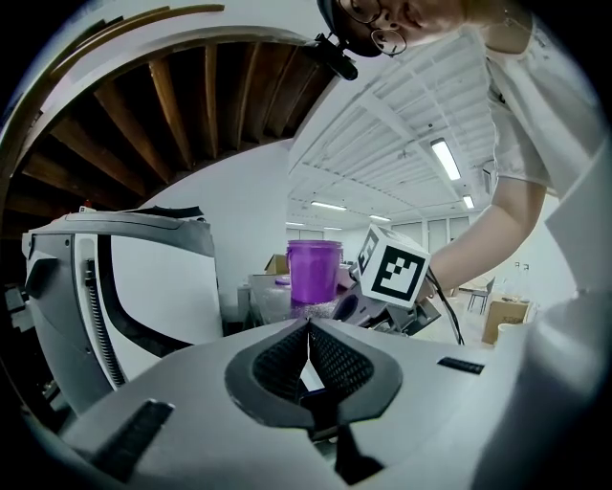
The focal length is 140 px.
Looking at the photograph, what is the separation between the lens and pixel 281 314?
0.288 metres

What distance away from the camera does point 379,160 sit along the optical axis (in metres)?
2.248

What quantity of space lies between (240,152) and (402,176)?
3153 millimetres

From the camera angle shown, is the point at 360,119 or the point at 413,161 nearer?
the point at 360,119

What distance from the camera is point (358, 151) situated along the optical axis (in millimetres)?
2098

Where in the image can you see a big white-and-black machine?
(125, 286)

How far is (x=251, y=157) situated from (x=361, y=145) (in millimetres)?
1693

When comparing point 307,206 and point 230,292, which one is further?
point 307,206

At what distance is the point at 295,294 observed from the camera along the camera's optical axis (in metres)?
0.389

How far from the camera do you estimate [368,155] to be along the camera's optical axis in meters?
2.159

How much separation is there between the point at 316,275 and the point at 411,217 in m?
6.516

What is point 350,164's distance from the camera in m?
2.506

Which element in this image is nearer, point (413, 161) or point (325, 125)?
point (325, 125)

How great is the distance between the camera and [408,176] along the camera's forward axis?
2.592m

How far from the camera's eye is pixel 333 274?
1.281ft

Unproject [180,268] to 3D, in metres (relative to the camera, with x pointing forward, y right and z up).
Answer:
(0.286, -0.312, -0.056)

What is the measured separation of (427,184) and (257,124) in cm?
372.6

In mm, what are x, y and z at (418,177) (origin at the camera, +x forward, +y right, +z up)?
(2521, 2466, 1513)

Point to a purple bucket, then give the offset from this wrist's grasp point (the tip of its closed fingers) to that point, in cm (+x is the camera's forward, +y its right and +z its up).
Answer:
[313, 270], offset (25.5, 0.9, -0.9)
